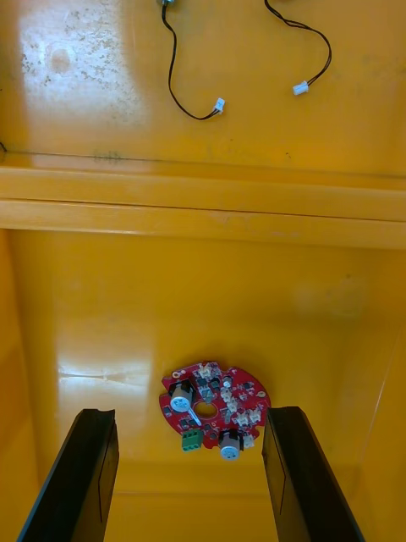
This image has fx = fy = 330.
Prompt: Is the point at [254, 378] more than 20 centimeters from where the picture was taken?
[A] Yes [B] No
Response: A

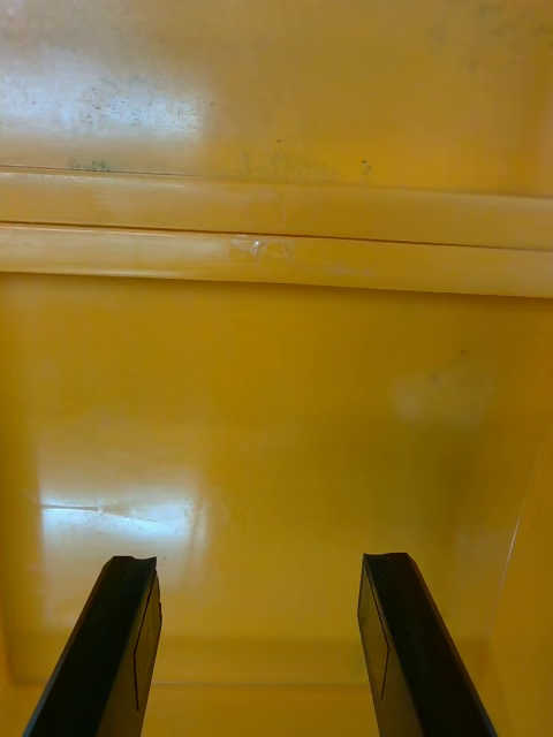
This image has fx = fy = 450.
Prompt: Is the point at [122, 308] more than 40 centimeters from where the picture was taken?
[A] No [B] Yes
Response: A

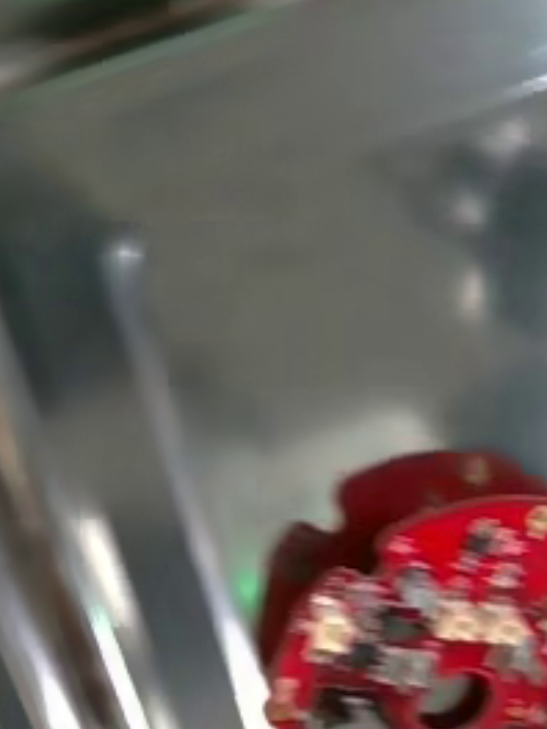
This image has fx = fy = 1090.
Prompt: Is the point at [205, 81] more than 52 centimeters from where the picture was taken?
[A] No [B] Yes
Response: A

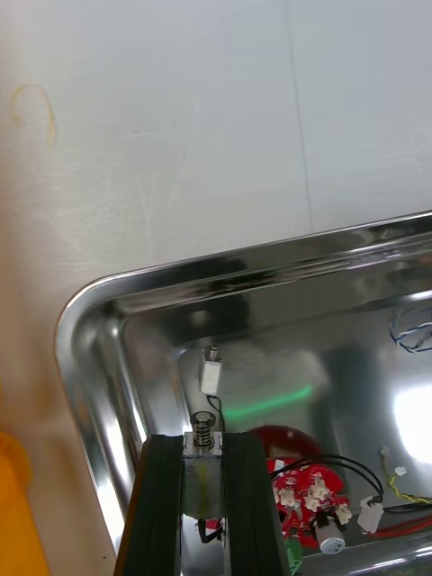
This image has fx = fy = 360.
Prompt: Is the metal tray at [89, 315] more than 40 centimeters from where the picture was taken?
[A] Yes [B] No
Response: B

